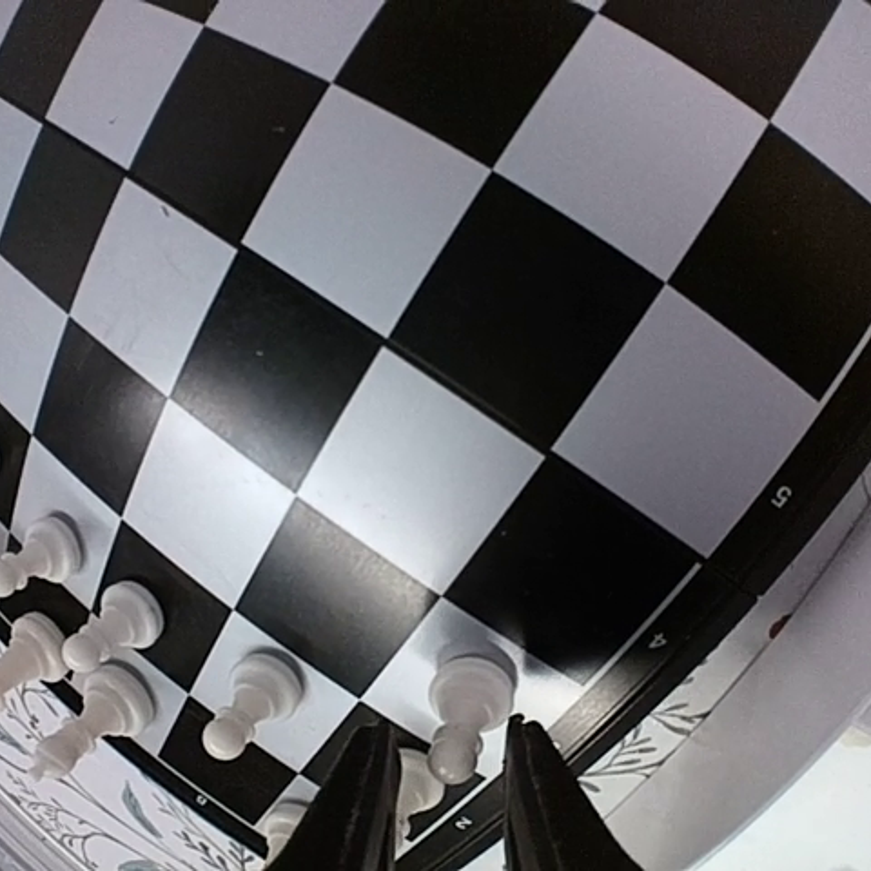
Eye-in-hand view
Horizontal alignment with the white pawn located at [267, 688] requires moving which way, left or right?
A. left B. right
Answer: A
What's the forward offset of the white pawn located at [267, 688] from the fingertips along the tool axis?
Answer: 1.9 cm.
